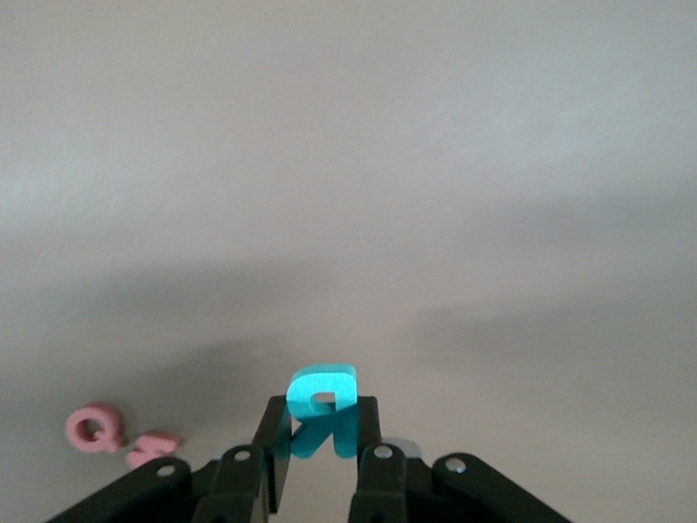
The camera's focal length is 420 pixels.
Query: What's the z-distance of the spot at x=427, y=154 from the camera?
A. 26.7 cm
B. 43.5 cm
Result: A
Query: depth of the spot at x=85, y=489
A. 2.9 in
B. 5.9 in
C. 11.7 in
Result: C
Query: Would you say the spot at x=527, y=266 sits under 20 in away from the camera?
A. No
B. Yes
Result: B
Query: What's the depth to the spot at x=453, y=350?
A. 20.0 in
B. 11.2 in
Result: B
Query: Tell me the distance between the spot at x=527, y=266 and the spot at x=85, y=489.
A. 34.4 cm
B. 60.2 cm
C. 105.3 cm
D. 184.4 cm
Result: A
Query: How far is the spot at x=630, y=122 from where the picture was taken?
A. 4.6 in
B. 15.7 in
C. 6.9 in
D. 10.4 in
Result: D
